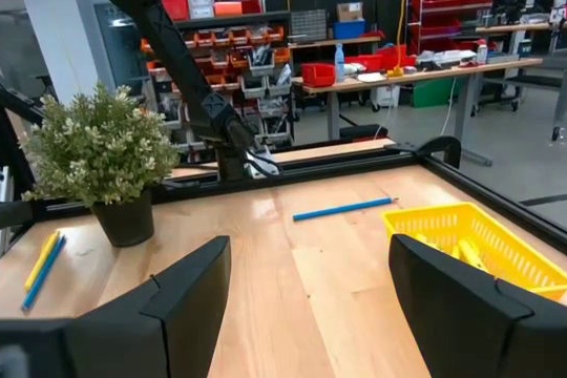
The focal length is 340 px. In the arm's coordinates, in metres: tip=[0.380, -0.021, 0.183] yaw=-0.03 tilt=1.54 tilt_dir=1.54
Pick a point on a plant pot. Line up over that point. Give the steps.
Plant pot: pixel (124, 218)
Going straight down, the gripper lands: below the picture
Gap right in the picture ~ -0.237 m
Gap up in the picture ~ 0.317 m
Picture right, in the arm's axes = (cos(yaw), sin(yaw)) = (cos(-0.03), sin(-0.03)) = (1.000, -0.030)
Picture up, in the arm's axes = (-sin(yaw), cos(yaw)) = (0.030, 1.000)
Move = gap right * picture right + gap up * picture up = -0.237 * (1.000, -0.030) + 0.317 * (0.030, 1.000) = (-0.227, 0.324) m
New position = tip + move = (0.380, -0.021) + (-0.227, 0.324) = (0.153, 0.303) m
Distance to move = sqrt((-0.227)**2 + 0.324**2) = 0.396 m
Already lined up (within 0.02 m)? 0.396 >= 0.02, so no
